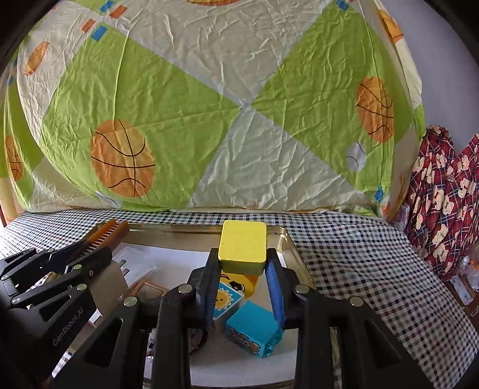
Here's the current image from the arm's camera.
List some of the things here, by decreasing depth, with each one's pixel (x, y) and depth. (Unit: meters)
- yellow toy: [245, 284], 0.168 m
- blue toy block: [228, 299], 0.149 m
- blue toy block: [254, 328], 0.120 m

